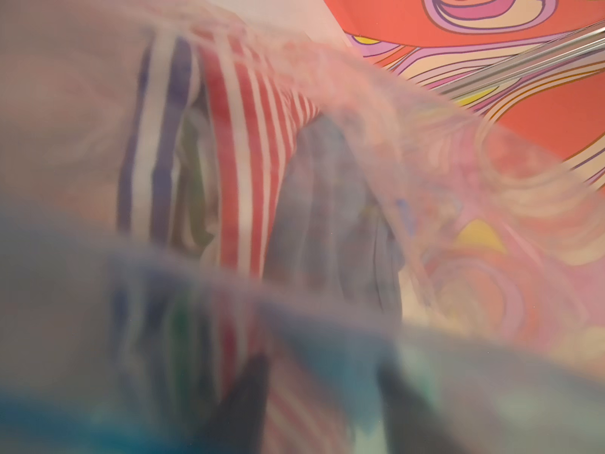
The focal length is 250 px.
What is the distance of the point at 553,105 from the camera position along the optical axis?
18.73 inches

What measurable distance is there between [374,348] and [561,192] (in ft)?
1.803

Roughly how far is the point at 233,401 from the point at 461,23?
58.6 centimetres

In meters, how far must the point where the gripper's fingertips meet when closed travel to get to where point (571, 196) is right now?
0.599

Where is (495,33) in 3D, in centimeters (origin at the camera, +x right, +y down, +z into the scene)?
(36.0, -33.7, 43.8)

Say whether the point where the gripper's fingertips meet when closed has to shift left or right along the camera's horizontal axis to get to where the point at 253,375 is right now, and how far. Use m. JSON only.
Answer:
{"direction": "left", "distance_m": 0.023}

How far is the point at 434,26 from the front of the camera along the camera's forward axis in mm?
416

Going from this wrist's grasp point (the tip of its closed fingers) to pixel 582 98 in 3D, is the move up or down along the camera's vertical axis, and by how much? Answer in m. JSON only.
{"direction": "up", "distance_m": 0.284}

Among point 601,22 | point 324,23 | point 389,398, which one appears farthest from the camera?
point 601,22

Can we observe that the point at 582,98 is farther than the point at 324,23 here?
Yes

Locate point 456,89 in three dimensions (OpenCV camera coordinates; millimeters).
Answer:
(364, -304, 567)

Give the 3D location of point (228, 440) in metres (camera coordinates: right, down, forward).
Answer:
(-0.018, 0.048, 0.064)

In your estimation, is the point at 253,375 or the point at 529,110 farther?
the point at 529,110

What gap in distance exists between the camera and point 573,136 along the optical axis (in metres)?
0.457

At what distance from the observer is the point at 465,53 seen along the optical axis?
48.1cm

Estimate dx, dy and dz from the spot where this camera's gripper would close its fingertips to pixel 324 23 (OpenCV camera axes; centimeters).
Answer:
(2.2, -29.1, 22.1)

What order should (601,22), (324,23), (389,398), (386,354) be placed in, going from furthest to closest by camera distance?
(601,22)
(324,23)
(386,354)
(389,398)

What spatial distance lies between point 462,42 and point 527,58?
165mm

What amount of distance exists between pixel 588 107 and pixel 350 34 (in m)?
0.480

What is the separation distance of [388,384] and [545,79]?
0.712 metres

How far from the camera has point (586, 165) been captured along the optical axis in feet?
1.458

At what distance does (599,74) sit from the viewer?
1.435 ft

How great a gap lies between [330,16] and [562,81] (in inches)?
19.92

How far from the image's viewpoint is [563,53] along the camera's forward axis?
457mm

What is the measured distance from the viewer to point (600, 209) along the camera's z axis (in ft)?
1.359

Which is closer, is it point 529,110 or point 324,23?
point 324,23

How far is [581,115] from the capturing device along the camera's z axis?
1.479 feet
